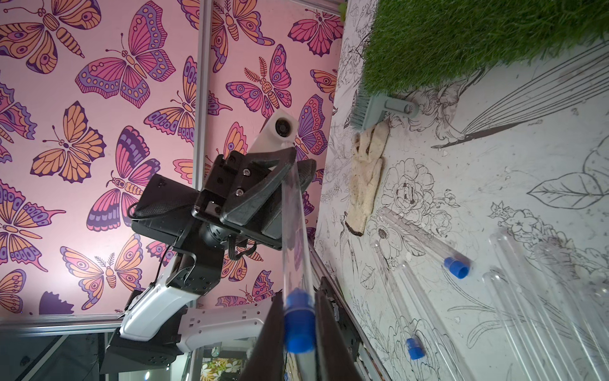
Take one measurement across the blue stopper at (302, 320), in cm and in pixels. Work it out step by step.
True size ≈ 1.1 cm
Opposite edges: (284, 321), (315, 320)
Size in pixels = √((315 - 284)² + (321 - 320)²) = 31 px
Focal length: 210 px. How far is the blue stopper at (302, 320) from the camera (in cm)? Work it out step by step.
Depth = focal length × true size / size in pixels = 210 × 1.1 / 31 = 7.5 cm
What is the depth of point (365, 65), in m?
0.398
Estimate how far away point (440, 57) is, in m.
0.250
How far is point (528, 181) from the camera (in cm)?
18.8
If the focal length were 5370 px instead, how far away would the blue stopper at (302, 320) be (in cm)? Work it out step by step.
Depth = focal length × true size / size in pixels = 5370 × 1.1 / 31 = 190.5 cm
